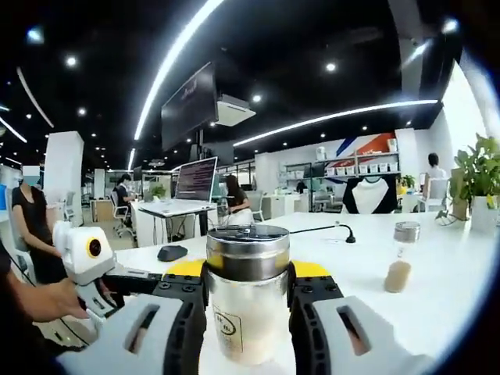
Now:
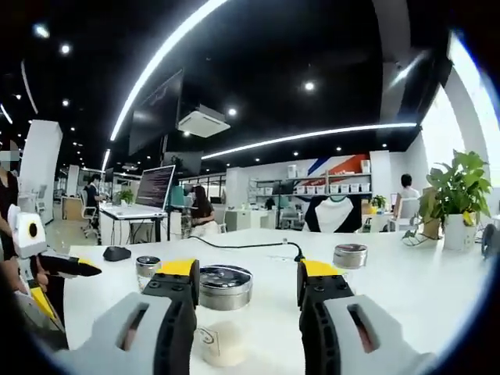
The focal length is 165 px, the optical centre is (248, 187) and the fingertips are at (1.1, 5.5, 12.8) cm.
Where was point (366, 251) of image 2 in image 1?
[419, 227]
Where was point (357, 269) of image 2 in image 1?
[412, 243]
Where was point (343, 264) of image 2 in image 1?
[403, 238]
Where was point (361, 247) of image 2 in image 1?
[415, 223]
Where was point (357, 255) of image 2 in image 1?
[413, 230]
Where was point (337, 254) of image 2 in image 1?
[398, 229]
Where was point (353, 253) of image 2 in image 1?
[410, 228]
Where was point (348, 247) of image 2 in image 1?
[406, 224]
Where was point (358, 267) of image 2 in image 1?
[413, 241]
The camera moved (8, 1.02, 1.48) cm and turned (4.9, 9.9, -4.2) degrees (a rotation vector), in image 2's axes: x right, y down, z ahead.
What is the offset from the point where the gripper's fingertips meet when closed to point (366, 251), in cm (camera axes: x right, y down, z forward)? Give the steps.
Match in image 1: (419, 227)
Lens distortion: too large to triangulate
Estimated depth ≈ 17.0 cm
Right of the camera ≈ 16.1 cm
Down from the camera ≈ 8.9 cm
Offset = (right, down, depth) − fingertips = (16.1, 8.9, 17.0) − (1.1, 5.5, 12.8) = (15.0, 3.4, 4.2) cm
Would closing now pinch that exact spot? no
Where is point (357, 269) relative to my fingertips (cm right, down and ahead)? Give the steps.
Match in image 1: (412, 243)
Lens distortion: too large to triangulate
Estimated depth ≈ 16.6 cm
Right of the camera ≈ 14.8 cm
Down from the camera ≈ 11.2 cm
Offset = (right, down, depth) − fingertips = (14.8, 11.2, 16.6) − (1.1, 5.5, 12.8) = (13.7, 5.7, 3.8) cm
Would closing now pinch that exact spot? no
